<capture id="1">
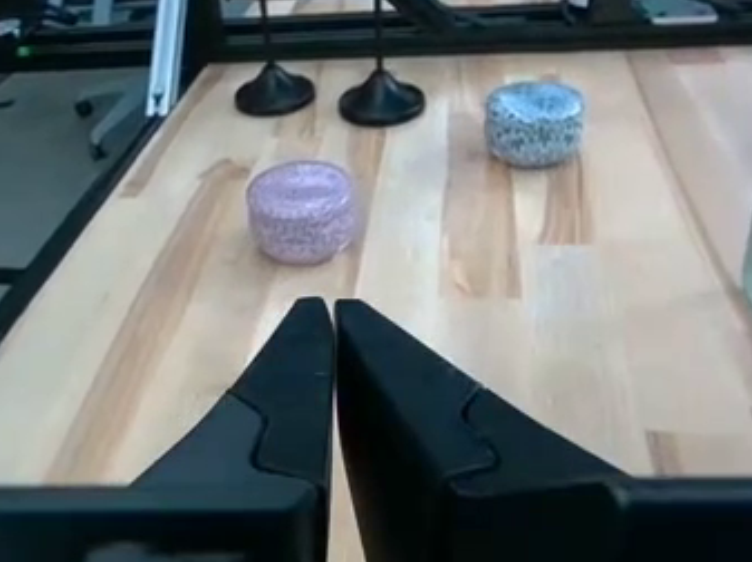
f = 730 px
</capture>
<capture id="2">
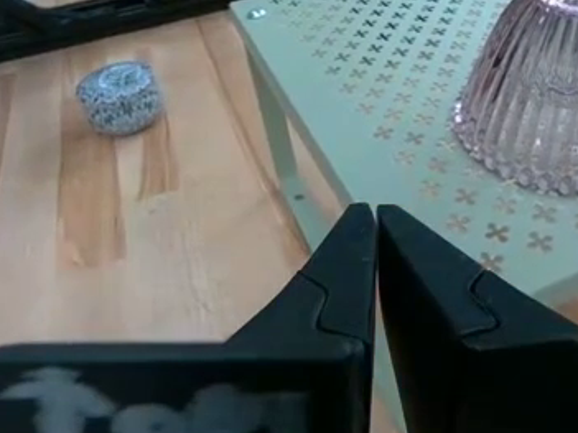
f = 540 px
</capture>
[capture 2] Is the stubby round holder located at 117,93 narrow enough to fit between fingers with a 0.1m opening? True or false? true
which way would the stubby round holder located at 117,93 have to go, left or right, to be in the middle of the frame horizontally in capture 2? right
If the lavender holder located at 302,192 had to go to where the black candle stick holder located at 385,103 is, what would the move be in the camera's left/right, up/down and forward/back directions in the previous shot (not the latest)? right by 0.068m / up by 0.073m / forward by 0.146m
